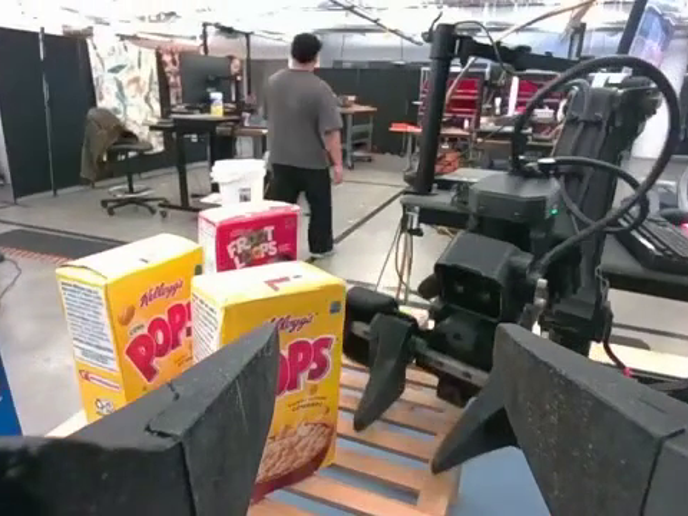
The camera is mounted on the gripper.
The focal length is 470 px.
At what distance from the camera does pixel column 383, row 211 appear?
A) 1.6 m
B) 2.8 m
C) 4.8 m
C) 4.8 m
distance from camera to pixel column 228, row 154?
A) 12.8 m
B) 4.4 m
C) 7.5 m
D) 21.7 m
B) 4.4 m
How much further away from here is pixel column 390, row 49 than pixel column 43, row 73?
A) 1.7 m
B) 1.0 m
B) 1.0 m
In terms of depth, which comes first from the camera: pixel column 631, row 403 or pixel column 480, row 126?
A) pixel column 631, row 403
B) pixel column 480, row 126
A) pixel column 631, row 403
How distant is pixel column 638, row 462 from pixel column 43, row 73?
A) 8.8 m
B) 5.7 m
C) 3.7 m
B) 5.7 m
Please verify whether the lens is less than 0.04 m from pixel column 638, row 462.
A) Yes
B) No
B) No
What distance is there between pixel column 383, row 211 and pixel column 390, row 49?
A) 2.2 m
B) 3.4 m
A) 2.2 m
